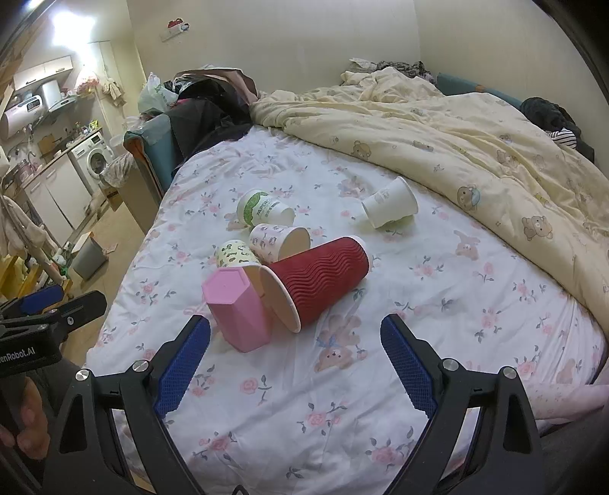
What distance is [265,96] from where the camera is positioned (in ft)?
3.74

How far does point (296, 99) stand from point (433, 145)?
898mm

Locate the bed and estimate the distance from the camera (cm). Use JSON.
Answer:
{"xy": [380, 380], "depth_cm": 20.9}

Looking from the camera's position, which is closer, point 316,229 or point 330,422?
point 330,422

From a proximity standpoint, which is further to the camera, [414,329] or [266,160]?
[266,160]

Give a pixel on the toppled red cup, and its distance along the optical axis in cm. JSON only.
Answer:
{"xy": [320, 283], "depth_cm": 25.0}

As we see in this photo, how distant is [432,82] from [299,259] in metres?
1.64

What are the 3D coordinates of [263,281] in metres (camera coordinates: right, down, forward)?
(-0.039, 0.036, 0.288)

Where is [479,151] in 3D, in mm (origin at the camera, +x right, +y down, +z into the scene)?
(478, -264, 423)

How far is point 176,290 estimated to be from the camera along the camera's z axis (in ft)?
1.12

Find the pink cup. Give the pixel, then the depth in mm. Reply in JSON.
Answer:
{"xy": [238, 309], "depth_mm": 215}

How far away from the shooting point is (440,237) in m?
0.33

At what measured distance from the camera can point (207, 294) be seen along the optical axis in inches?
8.66

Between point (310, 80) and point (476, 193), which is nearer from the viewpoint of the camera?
point (476, 193)

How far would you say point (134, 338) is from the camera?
0.27 m

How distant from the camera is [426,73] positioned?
1.06 m

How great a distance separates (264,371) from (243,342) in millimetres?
42

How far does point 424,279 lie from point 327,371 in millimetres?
184

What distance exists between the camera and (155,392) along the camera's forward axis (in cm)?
6.0

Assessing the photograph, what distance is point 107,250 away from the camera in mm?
1322
